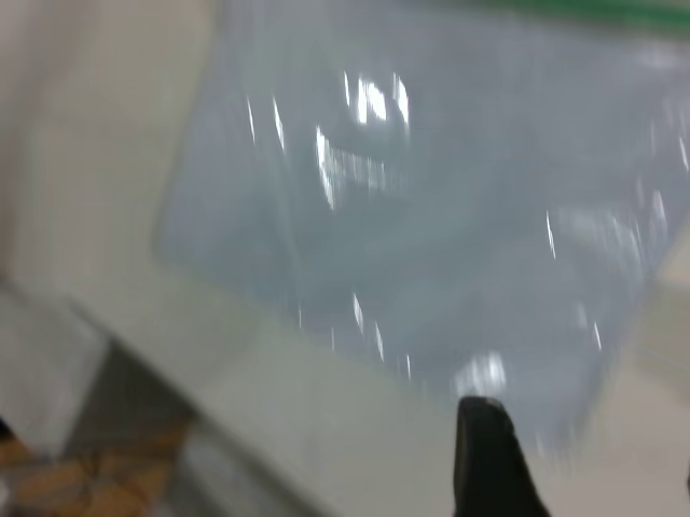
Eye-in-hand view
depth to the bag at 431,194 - 370 mm
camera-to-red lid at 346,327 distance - not in the image
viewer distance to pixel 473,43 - 352 mm
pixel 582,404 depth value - 337 mm
